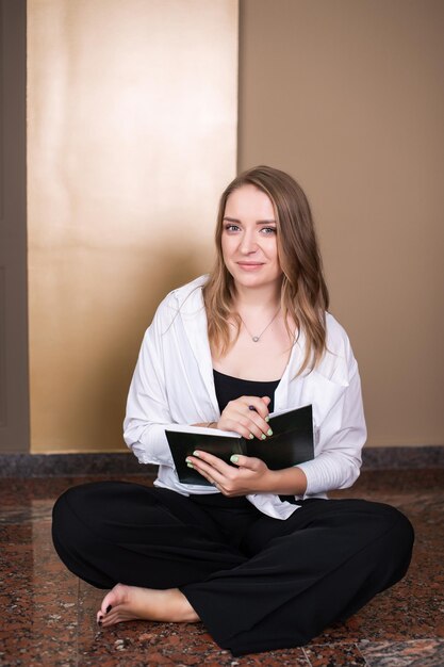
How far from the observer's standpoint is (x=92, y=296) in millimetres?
3781

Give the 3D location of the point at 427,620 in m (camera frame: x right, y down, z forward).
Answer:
(0.56, 0.78, 2.37)

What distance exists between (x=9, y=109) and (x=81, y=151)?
36cm

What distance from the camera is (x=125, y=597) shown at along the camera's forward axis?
2.19 metres

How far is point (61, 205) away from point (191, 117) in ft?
2.19

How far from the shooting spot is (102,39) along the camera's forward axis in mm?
3645

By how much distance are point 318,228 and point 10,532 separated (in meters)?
1.88

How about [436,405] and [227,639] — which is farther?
[436,405]

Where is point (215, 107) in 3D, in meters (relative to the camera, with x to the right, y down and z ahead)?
(-0.03, -0.96, 3.73)

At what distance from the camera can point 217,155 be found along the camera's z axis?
3.76 metres

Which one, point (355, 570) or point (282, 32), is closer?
point (355, 570)

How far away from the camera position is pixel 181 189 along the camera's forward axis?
3.76m

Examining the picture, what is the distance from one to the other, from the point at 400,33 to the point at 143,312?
169cm

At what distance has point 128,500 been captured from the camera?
226cm

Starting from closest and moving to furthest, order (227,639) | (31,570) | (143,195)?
(227,639) → (31,570) → (143,195)

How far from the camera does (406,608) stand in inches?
96.2

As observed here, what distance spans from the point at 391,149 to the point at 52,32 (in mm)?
1560

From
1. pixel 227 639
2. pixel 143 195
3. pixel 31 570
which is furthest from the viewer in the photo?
pixel 143 195

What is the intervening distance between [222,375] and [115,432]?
59.5 inches

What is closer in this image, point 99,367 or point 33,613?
point 33,613

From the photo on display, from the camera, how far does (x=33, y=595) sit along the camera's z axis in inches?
98.0

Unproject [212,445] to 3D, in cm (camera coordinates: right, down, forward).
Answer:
(-2, 27, 213)

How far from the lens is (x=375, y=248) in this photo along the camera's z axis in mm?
4000
